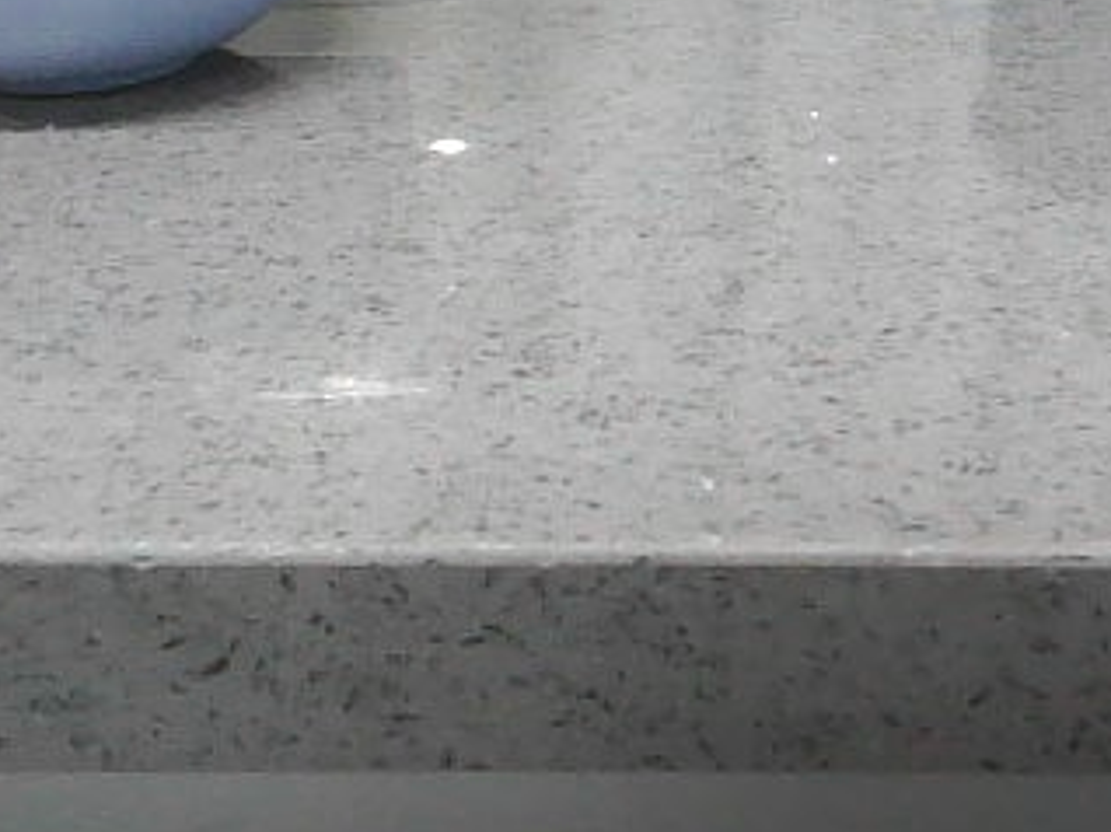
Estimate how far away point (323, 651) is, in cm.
25.0
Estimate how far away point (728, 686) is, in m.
0.252
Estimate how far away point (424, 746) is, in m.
0.256
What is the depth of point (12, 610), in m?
0.247
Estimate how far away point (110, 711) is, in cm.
25.5
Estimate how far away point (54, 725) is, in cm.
25.5
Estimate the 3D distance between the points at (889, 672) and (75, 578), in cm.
11.8
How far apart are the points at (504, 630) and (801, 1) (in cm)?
64.0
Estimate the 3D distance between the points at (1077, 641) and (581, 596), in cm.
7.2
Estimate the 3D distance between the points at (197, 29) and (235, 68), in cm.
3.1
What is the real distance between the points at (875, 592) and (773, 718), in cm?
2.6
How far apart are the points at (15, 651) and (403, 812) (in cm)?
6.9
